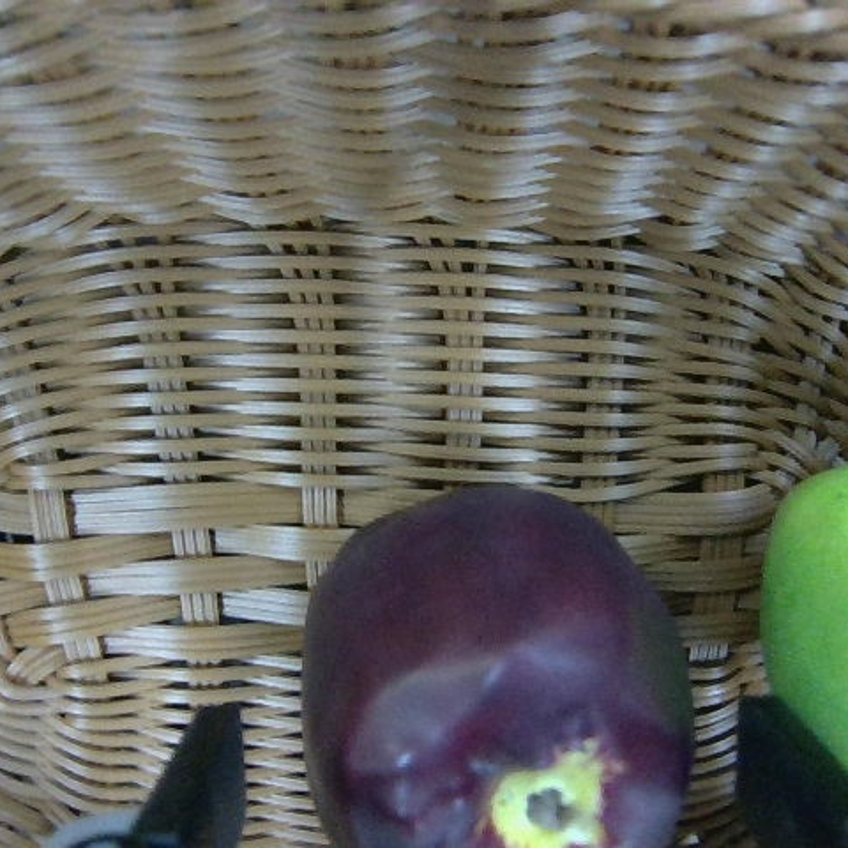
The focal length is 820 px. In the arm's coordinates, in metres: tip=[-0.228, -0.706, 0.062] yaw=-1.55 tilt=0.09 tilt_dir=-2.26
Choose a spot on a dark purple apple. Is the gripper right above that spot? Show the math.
Dark purple apple: at (492, 672)
Spot straight below the gripper: (486, 725)
Error right in the picture ≈ -0.003 m
Error up in the picture ≈ 0.024 m
Picture right, in the arm's axes = (cos(yaw), sin(yaw)) = (cos(-1.55), sin(-1.55)) = (0.021, -1.000)
Picture up, in the arm's axes = (-sin(yaw), cos(yaw)) = (1.000, 0.021)
Move = error right × picture right + error up × picture up = -0.003 × (0.021, -1.000) + 0.024 × (1.000, 0.021) = (0.024, 0.004) m
Target = tip + move = (-0.228, -0.706) + (0.024, 0.004) = (-0.204, -0.702) m
Length of the move = √(0.024² + 0.004²) = 0.024 m
Lined up (within 0.02 m)? 0.024 ≥ 0.02, so no
